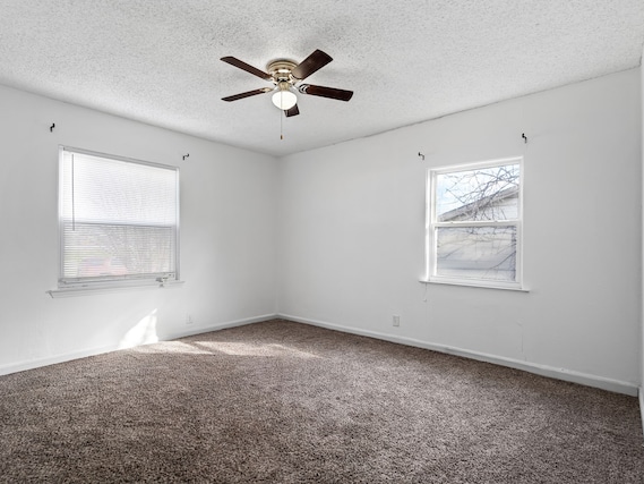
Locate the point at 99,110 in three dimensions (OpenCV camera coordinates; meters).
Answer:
(-2.30, -1.35, 3.81)

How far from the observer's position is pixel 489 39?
8.12ft

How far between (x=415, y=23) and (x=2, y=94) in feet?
11.5

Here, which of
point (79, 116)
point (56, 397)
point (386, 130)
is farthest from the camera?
point (386, 130)

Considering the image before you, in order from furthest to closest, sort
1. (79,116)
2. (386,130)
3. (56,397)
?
(386,130), (79,116), (56,397)

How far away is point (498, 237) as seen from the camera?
3689 mm

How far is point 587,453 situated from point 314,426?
5.08ft

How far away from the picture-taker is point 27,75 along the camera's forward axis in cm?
302

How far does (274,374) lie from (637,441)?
2.52 m

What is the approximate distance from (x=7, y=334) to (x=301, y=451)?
9.59ft

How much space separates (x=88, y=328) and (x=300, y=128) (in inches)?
123

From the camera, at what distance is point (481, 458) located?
6.68 ft

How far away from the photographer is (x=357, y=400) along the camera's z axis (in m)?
2.76

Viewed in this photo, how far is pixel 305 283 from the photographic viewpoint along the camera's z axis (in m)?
5.40

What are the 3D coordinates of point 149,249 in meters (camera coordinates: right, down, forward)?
(-1.99, 0.09, 4.29)

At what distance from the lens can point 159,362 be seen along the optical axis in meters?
3.61

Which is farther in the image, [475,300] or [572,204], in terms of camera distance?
[475,300]

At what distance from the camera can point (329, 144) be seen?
5.08 metres

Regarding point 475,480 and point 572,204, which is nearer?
point 475,480

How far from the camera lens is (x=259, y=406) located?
8.68ft

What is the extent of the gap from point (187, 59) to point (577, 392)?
3.89m

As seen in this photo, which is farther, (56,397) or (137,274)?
(137,274)

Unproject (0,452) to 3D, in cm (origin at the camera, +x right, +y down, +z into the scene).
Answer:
(-176, 115, 202)
